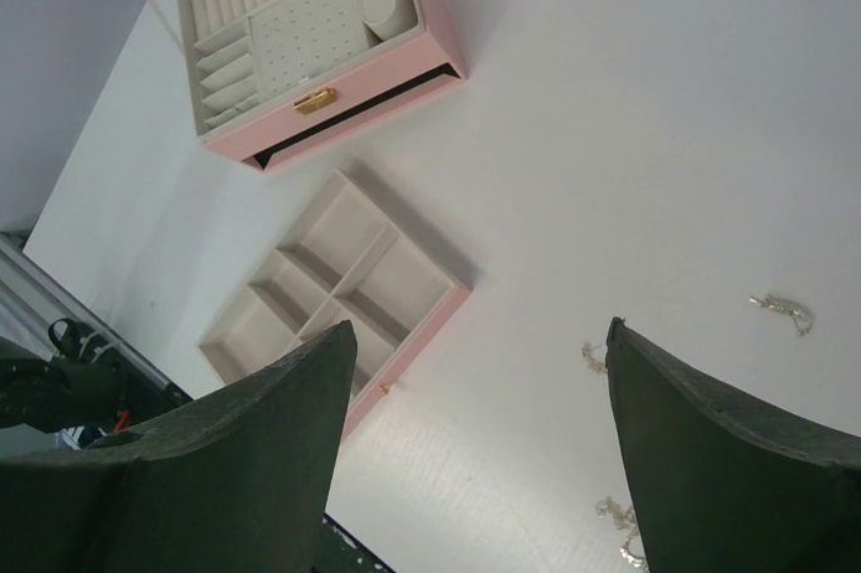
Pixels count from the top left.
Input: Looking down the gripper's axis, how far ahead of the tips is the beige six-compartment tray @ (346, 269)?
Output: 9.0 in
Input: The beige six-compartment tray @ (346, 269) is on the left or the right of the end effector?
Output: left
